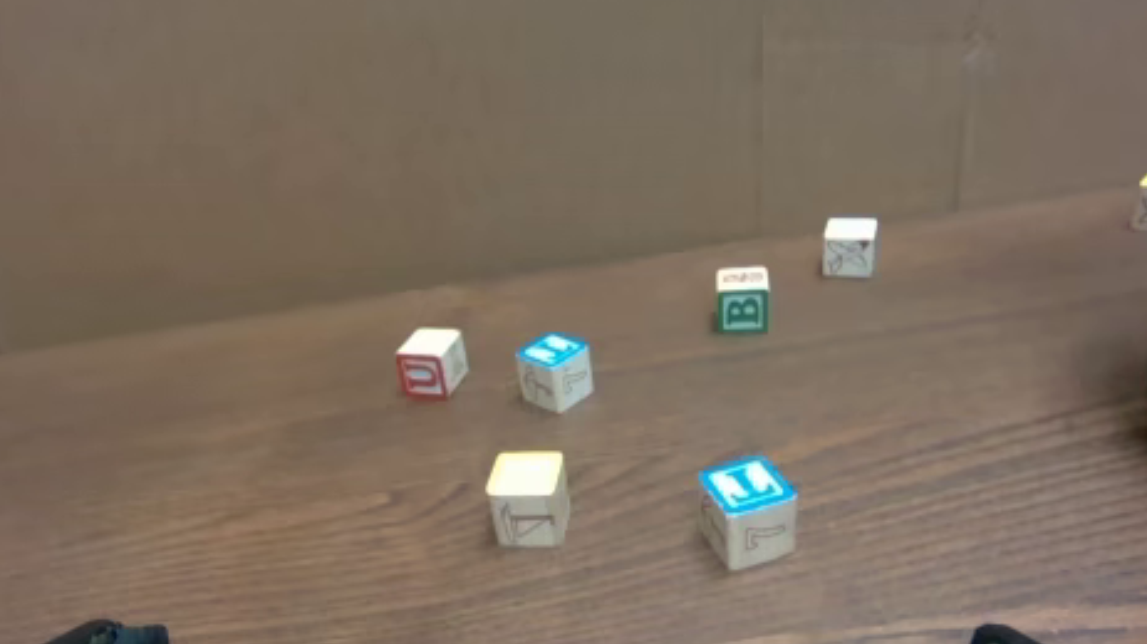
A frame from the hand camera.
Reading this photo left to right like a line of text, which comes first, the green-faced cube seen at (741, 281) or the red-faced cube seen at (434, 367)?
the red-faced cube

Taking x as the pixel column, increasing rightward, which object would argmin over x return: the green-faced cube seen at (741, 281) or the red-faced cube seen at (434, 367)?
the red-faced cube

